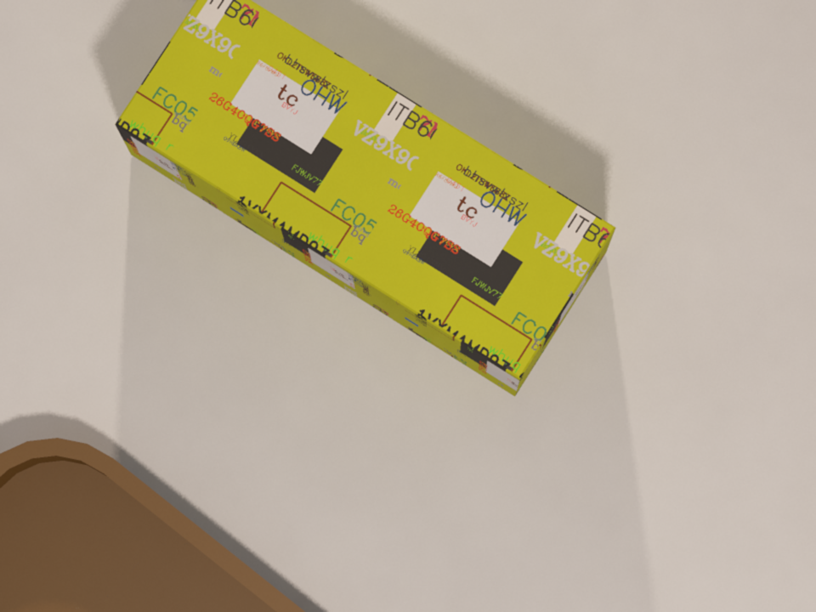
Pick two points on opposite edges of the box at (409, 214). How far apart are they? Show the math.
Physical size ≈ 19.8 cm
Edge pixels: (160, 57), (567, 313)
Apparent size = √((567 − 160)² + (313 − 57)²) = 481 px
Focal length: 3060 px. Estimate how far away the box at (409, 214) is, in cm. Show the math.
Distance from the camera = focal length × physical size ÷ apparent size = 3060 × 19.8 ÷ 481 = 126.0 cm
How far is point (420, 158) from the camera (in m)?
1.255
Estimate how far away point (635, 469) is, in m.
1.309
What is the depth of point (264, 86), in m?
1.259
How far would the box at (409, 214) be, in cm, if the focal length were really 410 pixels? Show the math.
Distance from the camera = focal length × physical size ÷ apparent size = 410 × 19.8 ÷ 481 = 16.9 cm
